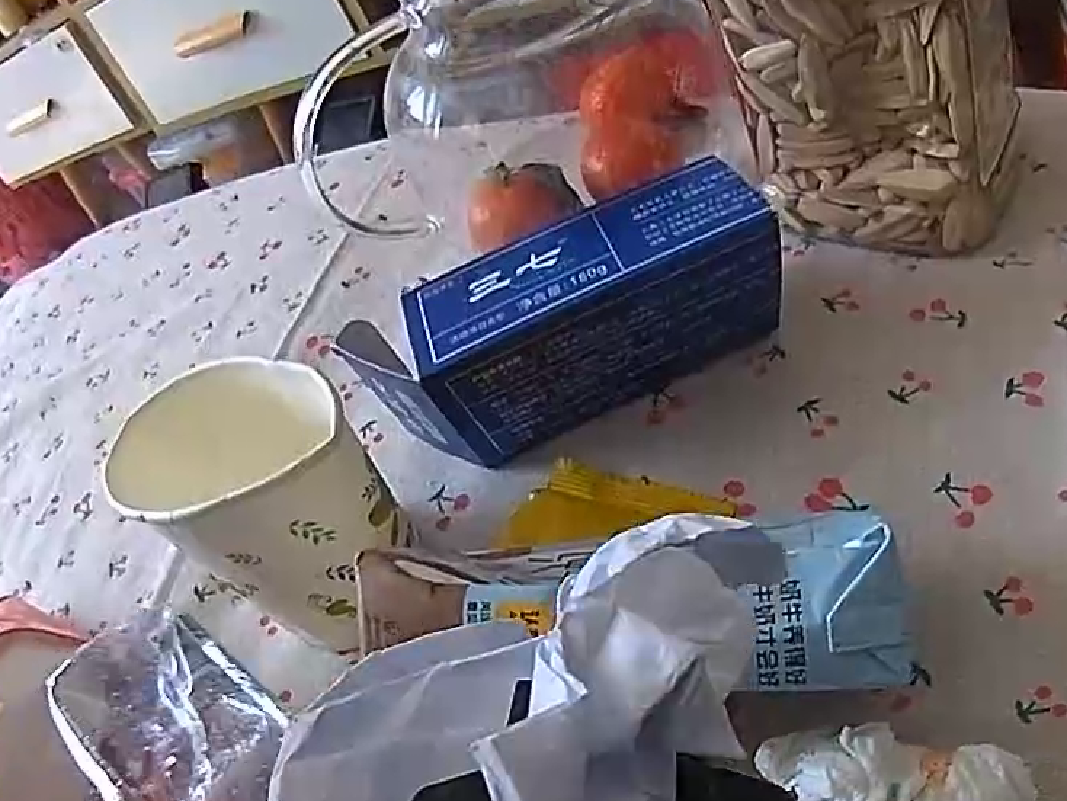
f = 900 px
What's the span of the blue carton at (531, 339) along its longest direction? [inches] 5 inches
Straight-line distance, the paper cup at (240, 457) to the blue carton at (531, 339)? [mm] 88 millimetres
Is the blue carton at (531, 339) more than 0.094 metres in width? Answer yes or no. No
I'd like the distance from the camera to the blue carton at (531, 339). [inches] 10 inches
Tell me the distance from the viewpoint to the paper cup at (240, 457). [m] 0.24 metres
